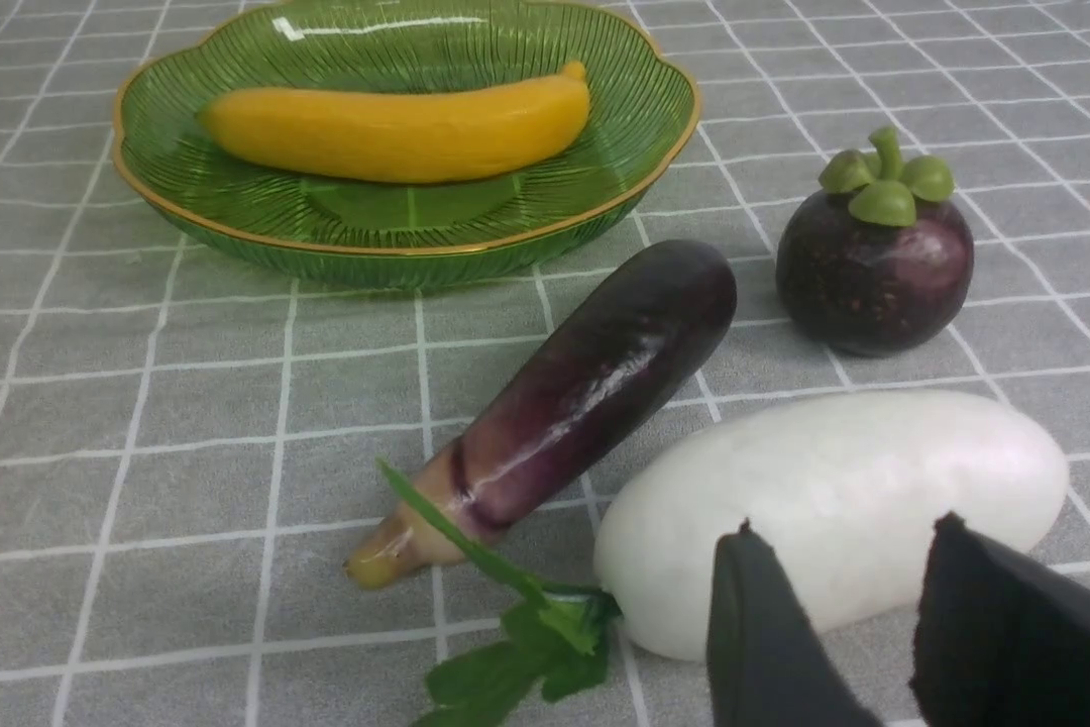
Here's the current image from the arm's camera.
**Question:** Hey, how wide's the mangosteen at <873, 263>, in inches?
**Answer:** approx. 2.4 in

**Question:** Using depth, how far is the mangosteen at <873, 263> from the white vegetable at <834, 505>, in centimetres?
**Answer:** approx. 11.6 cm

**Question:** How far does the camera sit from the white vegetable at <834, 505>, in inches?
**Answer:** approx. 8.4 in

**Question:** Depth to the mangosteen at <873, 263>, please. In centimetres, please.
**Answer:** approx. 29.7 cm

